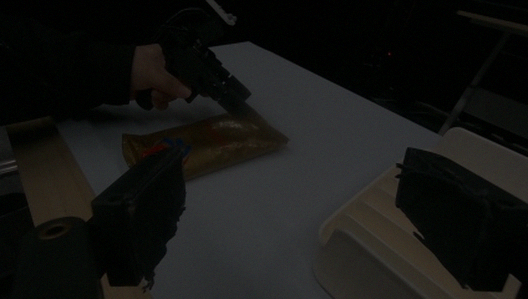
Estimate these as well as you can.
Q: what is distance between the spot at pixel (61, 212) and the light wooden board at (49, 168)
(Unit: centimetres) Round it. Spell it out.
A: Eight centimetres.
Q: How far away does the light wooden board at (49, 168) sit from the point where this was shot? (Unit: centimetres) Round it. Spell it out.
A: Thirty-two centimetres.
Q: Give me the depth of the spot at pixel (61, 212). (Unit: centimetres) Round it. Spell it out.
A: Twenty-eight centimetres.
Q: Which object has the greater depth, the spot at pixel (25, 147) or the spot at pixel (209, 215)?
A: The spot at pixel (25, 147).
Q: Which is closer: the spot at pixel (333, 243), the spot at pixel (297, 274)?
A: The spot at pixel (333, 243).
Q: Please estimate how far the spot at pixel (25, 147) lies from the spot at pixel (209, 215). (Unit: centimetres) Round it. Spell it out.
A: Twenty-seven centimetres.
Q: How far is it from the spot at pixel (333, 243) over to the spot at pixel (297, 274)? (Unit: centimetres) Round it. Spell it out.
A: Seven centimetres.
